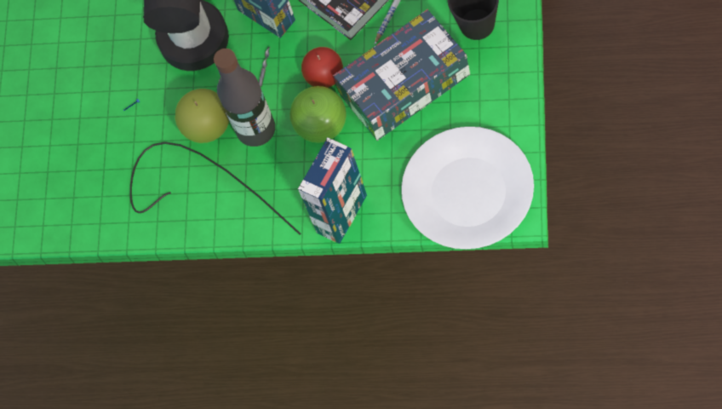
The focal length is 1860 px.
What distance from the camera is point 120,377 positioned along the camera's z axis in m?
3.611

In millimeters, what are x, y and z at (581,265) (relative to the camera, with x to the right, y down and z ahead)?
(422, 117, 3572)

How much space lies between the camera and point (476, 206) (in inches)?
104.62

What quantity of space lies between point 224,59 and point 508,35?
0.462 metres

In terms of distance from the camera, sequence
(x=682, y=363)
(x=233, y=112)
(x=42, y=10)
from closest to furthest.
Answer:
(x=233, y=112) → (x=42, y=10) → (x=682, y=363)

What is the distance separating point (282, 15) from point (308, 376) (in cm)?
100.0

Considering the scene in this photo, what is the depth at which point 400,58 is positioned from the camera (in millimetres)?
2690

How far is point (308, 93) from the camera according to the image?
105.71 inches

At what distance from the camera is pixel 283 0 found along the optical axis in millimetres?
2743

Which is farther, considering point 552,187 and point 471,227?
point 552,187

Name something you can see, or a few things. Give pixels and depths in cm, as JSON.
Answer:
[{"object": "box", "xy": [333, 190], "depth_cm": 254.0}]

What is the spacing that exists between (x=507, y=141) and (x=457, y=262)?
3.149 ft

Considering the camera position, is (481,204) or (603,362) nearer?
(481,204)

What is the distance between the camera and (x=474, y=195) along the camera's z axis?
266.4 cm

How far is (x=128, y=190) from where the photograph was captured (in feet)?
9.002

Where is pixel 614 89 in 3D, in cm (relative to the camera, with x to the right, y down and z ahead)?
(50.3, -22.9, 370.3)

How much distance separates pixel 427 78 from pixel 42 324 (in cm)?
130.5

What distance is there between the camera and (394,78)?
2.679 metres
